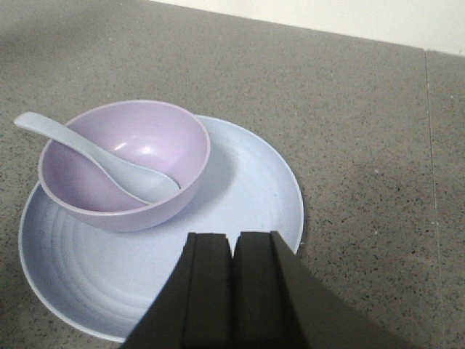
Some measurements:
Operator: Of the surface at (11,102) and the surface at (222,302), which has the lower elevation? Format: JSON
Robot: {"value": "surface at (11,102)"}
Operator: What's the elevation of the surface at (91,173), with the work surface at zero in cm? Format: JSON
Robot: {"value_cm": 2.2}
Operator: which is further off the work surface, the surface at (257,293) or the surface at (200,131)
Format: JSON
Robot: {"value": "surface at (257,293)"}
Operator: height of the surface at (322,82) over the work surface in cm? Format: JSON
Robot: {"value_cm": 0.0}
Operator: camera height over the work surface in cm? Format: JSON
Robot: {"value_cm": 26.2}
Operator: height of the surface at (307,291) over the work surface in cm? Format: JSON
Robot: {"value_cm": 18.6}
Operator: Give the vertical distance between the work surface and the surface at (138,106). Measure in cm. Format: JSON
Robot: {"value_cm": 5.6}
